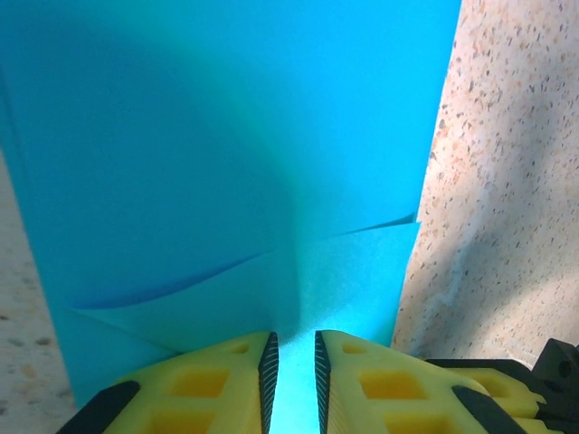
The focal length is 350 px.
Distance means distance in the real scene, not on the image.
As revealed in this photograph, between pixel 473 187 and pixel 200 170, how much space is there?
0.348ft

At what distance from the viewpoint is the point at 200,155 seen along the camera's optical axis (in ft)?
0.212

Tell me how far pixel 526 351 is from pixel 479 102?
0.238 metres

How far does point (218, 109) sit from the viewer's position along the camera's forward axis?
0.064 meters

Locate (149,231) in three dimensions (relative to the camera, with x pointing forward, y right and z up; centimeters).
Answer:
(6.4, -2.5, -0.3)

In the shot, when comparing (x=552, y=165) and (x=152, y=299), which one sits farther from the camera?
(x=552, y=165)

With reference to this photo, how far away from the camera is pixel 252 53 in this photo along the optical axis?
2.52 inches

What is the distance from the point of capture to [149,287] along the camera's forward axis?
67 millimetres

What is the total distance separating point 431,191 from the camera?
0.373 feet

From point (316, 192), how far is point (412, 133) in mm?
36

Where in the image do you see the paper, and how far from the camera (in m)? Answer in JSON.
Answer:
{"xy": [235, 136], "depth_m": 0.068}

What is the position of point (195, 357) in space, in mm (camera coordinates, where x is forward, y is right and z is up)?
(72, -19, -29)

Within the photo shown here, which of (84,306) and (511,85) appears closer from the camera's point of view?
(84,306)

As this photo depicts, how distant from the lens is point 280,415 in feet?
0.344

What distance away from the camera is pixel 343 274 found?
100mm

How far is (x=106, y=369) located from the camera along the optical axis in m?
0.067

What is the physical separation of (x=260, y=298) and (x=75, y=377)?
39mm

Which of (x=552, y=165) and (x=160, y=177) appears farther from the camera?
(x=552, y=165)
